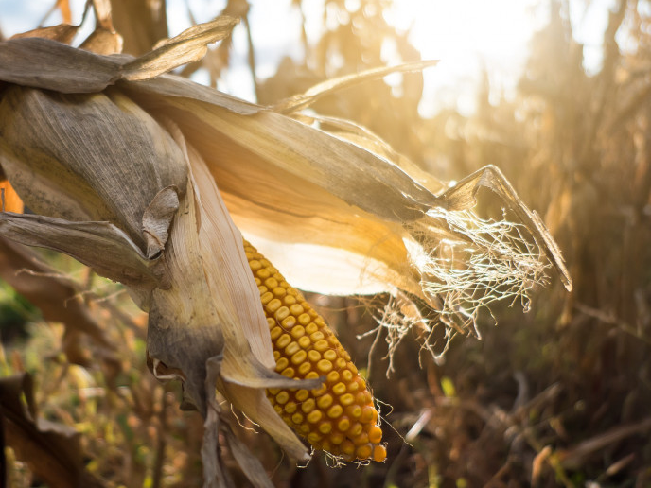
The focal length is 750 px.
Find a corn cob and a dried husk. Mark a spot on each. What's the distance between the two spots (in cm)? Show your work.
Corn cob: at (311, 359), depth ~ 31.8 cm
Dried husk: at (195, 206), depth ~ 32.2 cm
Difference in the image plane ~ 8.2 cm
Depth difference = 32.2 - 31.8 = 0.4 cm
Distance = sqrt(difference in the image plane**2 + depth difference**2) = sqrt(8.2**2 + 0.4**2) = 8.2 cm
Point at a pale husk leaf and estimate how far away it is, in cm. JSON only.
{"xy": [90, 158], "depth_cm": 31.2}
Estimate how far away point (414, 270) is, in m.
0.403
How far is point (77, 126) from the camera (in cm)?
31.8
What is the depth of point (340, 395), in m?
0.313
